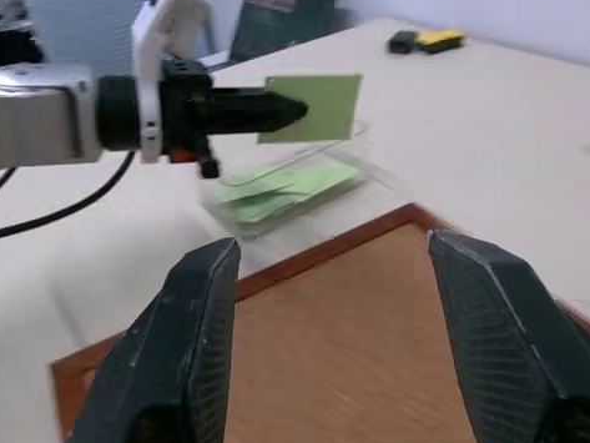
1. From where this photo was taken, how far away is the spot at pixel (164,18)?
~28.9 cm
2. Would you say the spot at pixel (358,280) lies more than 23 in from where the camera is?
no
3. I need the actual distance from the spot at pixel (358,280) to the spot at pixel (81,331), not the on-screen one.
~19.8 cm
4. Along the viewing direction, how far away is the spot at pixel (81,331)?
~34.6 cm
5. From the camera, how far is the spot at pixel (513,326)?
~6.7 cm
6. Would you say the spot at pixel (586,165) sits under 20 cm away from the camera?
no
